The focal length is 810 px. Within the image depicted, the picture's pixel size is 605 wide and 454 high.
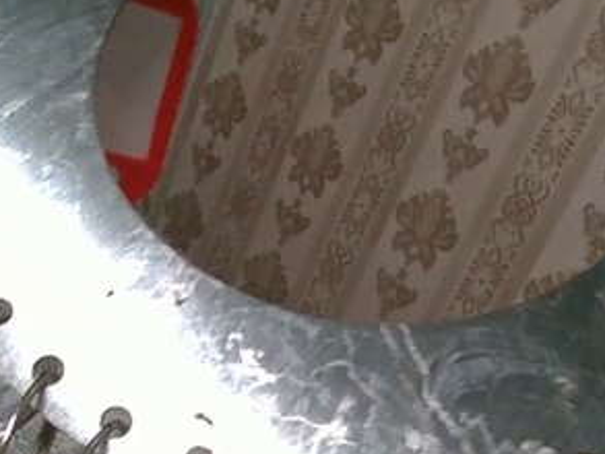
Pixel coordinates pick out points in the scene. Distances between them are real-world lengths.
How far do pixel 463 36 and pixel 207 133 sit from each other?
31.3cm

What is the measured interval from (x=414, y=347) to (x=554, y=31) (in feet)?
2.00

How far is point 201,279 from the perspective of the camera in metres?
0.10

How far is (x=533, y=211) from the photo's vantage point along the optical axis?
653mm

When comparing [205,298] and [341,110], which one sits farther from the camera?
[341,110]

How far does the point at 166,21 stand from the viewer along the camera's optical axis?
15.1 centimetres

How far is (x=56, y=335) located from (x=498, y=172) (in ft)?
2.00

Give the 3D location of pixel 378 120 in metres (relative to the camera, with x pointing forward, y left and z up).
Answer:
(0.754, -0.069, 0.095)

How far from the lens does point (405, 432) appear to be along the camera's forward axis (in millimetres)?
92

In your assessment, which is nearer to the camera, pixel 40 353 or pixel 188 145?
pixel 40 353

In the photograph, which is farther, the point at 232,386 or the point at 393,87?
the point at 393,87

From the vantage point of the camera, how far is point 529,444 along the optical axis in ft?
0.30

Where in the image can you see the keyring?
(302, 382)

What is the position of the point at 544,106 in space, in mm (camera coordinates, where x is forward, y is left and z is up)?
(654, -190, 93)

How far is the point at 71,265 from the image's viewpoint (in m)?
0.10

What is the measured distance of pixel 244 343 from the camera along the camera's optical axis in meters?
0.10

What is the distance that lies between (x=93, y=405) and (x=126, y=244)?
0.02 metres

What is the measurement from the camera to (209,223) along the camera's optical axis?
0.89 metres
